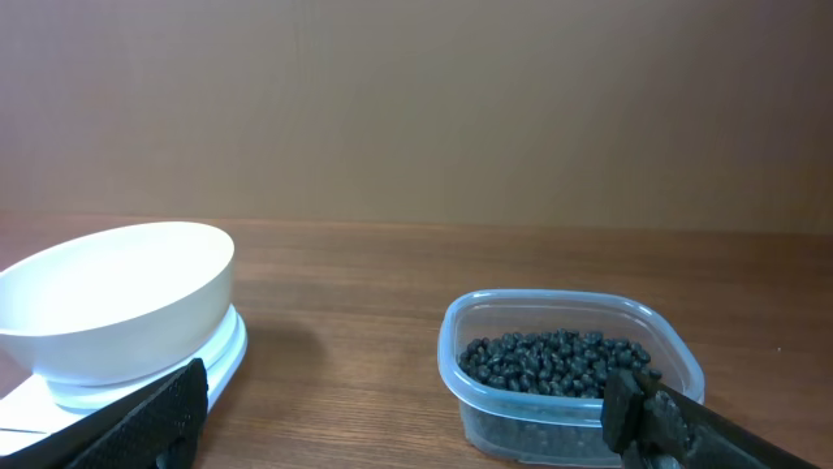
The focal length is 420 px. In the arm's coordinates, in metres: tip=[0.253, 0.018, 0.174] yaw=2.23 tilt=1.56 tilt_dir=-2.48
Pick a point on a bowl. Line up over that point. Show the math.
Bowl: at (117, 298)
Going straight down, the gripper lands: below the picture
Gap right in the picture: about -0.271 m
Gap up in the picture: about 0.244 m
Picture right, in the arm's axes = (cos(yaw), sin(yaw)) = (cos(2.23), sin(2.23)) = (-0.612, 0.790)
Picture up, in the arm's axes = (-sin(yaw), cos(yaw)) = (-0.790, -0.612)
Move = gap right * picture right + gap up * picture up = -0.271 * (-0.612, 0.790) + 0.244 * (-0.790, -0.612) = (-0.027, -0.363) m
Target = tip + move = (0.253, 0.018) + (-0.027, -0.363) = (0.226, -0.345) m
Distance to move = sqrt((-0.027)^2 + (-0.363)^2) = 0.364 m
Already lined up (within 0.02 m)? 0.364 >= 0.02, so no
